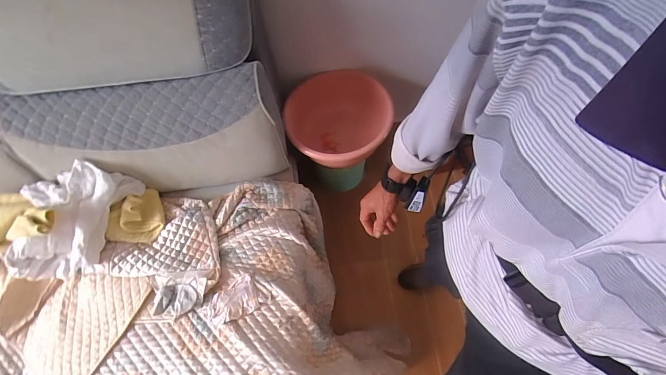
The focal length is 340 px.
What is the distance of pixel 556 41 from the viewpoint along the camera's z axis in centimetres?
22.0

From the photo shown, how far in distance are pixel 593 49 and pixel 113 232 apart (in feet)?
3.628

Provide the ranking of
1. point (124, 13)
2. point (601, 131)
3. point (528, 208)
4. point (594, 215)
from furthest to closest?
point (124, 13)
point (528, 208)
point (594, 215)
point (601, 131)

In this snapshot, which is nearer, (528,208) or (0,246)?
(528,208)

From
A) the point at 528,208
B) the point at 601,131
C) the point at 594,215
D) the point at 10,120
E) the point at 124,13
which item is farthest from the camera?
the point at 10,120

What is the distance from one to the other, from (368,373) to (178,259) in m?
0.627

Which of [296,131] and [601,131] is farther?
[296,131]

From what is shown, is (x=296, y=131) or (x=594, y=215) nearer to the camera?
(x=594, y=215)

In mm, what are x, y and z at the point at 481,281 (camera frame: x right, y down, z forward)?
(196, 124, 442)

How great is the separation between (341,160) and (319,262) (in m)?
0.333

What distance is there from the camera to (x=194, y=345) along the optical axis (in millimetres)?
867

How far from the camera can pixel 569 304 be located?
30.3 cm

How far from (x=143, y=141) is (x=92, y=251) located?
0.347 meters

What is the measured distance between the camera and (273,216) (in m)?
1.011

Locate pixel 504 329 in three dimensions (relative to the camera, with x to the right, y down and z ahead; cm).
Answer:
(21.9, 18.2, 42.8)

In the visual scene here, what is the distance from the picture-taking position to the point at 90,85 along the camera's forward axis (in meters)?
0.843

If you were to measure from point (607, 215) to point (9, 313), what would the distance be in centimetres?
130.3

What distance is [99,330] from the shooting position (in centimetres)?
88.0

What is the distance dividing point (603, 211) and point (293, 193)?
2.897 ft

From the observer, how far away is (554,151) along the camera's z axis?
0.779 ft

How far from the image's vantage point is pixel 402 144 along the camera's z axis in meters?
0.551

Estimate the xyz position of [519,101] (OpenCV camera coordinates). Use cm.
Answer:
(15.0, -6.9, 27.0)

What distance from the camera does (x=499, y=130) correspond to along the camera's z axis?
1.007 feet
